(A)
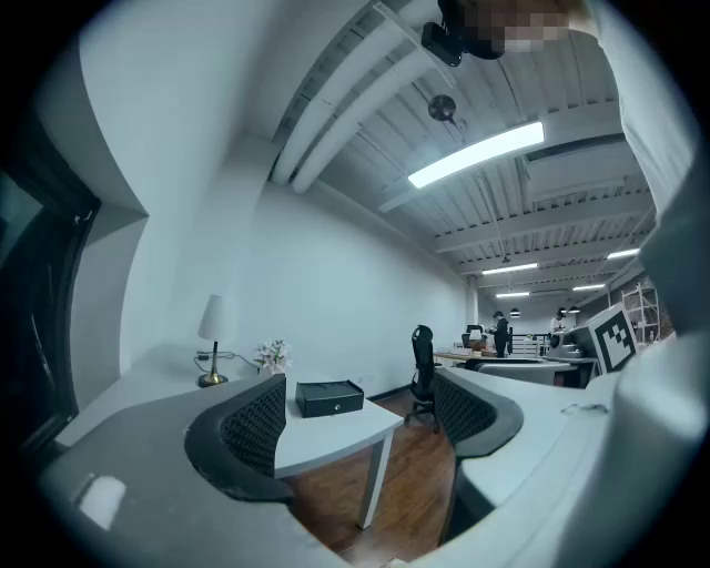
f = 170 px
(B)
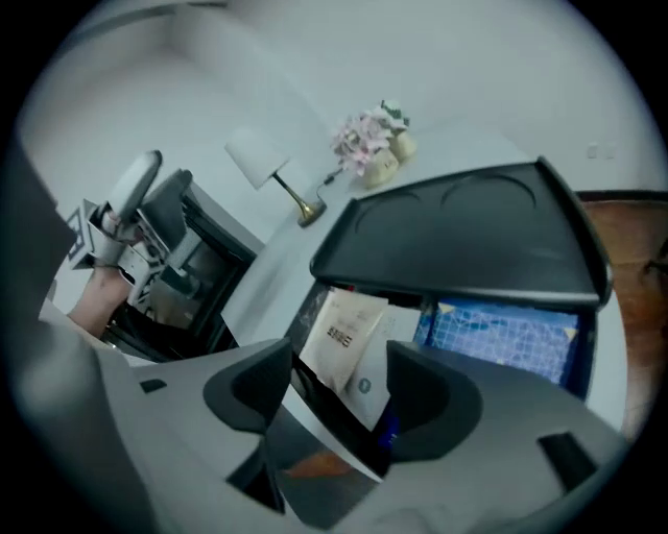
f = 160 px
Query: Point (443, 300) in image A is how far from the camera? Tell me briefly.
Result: Estimated at 10.8 ft.
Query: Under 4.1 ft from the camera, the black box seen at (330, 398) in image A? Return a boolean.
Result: True
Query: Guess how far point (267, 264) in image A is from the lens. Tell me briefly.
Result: 4.4 ft, roughly.
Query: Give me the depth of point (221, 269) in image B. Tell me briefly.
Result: Roughly 4.3 ft from the viewpoint.
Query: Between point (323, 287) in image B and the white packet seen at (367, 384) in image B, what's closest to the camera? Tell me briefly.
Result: the white packet seen at (367, 384) in image B
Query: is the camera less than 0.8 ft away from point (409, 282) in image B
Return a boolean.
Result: True
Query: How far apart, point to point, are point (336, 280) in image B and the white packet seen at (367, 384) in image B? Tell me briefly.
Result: About 0.3 ft, straight-line.
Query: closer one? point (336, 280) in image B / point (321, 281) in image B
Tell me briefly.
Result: Closer: point (336, 280) in image B
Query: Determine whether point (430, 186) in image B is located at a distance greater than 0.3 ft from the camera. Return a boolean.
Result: True
